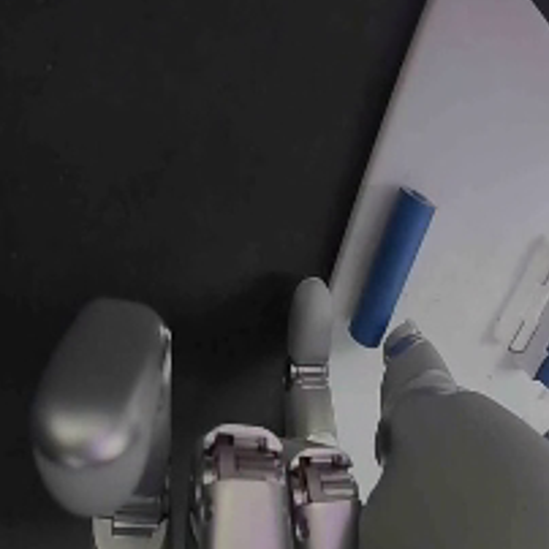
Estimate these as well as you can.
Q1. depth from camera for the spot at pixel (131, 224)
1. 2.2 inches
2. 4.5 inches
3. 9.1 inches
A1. 2

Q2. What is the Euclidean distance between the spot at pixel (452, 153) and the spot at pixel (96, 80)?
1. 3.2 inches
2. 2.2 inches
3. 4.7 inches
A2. 3

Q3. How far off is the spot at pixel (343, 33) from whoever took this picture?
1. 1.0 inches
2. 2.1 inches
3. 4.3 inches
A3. 3

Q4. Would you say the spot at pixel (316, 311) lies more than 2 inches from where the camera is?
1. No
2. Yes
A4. 2

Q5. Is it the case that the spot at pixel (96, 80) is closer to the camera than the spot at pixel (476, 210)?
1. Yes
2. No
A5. 1

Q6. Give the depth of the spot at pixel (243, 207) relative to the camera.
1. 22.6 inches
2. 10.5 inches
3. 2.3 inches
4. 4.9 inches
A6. 4

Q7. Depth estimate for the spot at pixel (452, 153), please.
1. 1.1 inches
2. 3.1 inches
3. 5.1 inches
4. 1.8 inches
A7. 3

